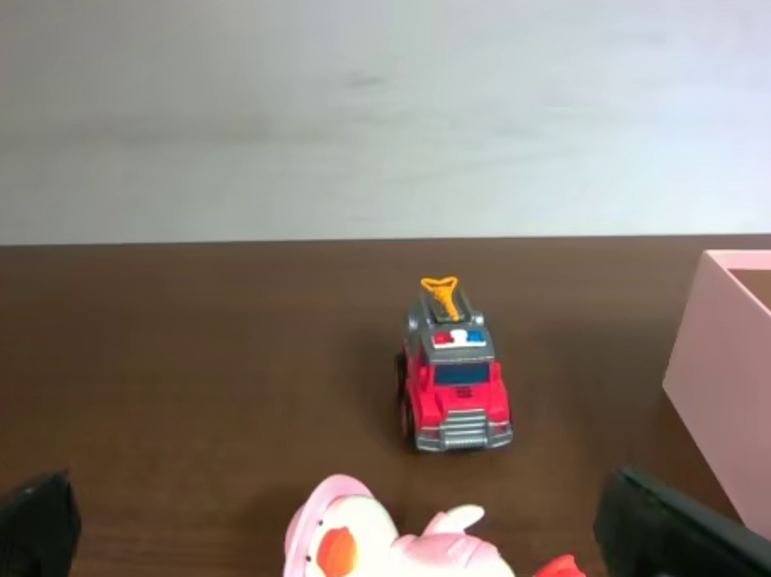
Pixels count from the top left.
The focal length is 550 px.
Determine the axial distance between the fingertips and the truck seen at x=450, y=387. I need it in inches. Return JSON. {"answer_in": 8.0}
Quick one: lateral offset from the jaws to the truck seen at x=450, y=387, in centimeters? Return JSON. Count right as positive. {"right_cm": 6.5}
